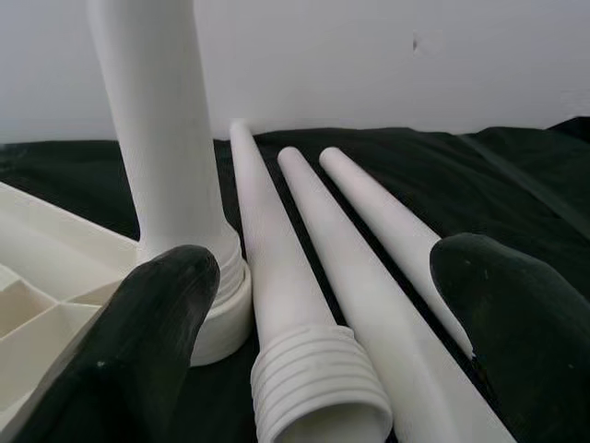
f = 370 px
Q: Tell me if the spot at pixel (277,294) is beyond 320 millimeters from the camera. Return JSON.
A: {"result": false}
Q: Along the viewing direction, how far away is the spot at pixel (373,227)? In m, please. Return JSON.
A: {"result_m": 0.287}
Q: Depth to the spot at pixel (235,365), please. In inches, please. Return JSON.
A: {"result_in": 7.4}
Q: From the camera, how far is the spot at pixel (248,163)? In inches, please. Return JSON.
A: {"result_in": 14.1}
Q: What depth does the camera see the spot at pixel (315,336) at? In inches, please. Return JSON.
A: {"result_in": 5.9}
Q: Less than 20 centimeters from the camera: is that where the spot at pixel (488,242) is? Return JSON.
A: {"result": true}
